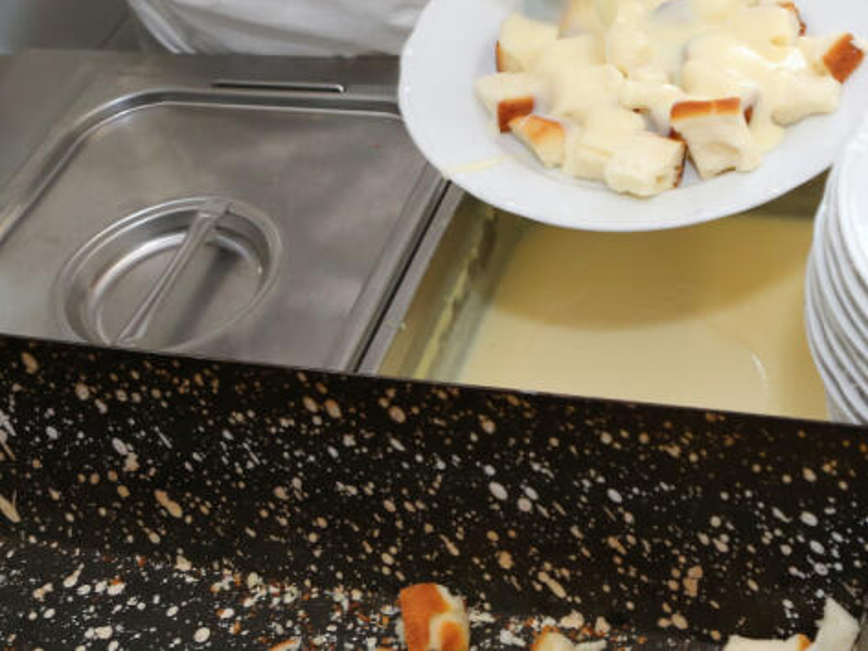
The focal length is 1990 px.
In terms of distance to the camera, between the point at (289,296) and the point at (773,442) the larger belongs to the point at (289,296).
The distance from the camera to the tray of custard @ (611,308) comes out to 904 mm.
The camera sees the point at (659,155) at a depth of 826 mm.
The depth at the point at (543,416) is 713 mm.
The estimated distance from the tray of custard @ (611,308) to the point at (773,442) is 229 mm.
